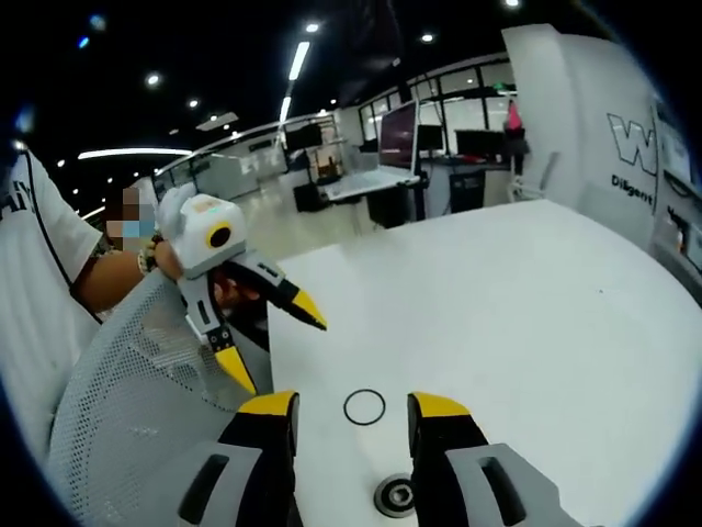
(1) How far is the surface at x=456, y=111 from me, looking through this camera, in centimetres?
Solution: I'd say 274.0 centimetres.
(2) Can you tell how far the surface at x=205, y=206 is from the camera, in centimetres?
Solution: Close to 16.8 centimetres.
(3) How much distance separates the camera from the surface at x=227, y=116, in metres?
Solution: Maybe 3.148 metres.
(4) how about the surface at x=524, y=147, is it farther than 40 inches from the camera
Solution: yes
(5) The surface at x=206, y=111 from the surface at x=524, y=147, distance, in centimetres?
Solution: That's roughly 484.1 centimetres.
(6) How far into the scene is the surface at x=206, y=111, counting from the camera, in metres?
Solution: I'd estimate 2.722 metres.
